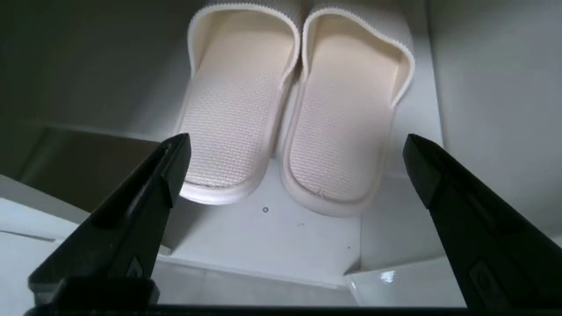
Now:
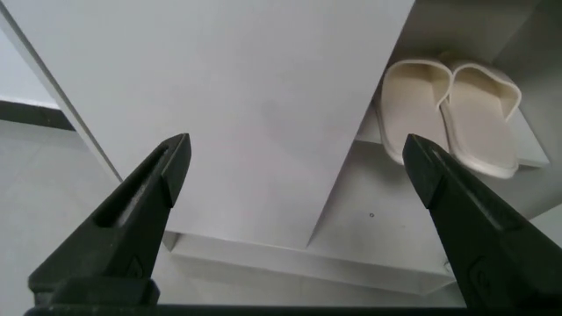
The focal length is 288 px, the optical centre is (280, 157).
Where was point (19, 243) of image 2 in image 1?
out of view
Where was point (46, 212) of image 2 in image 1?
out of view
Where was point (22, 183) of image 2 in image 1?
out of view
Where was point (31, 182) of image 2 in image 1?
out of view
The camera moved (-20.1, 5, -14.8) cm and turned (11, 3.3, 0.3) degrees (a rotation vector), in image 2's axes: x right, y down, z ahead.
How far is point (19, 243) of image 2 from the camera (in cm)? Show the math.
Same point in image 1: out of view, so can't triangulate
Estimated depth: about 58.6 cm
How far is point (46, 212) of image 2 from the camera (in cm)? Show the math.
Same point in image 1: out of view, so can't triangulate
Estimated depth: about 62.3 cm
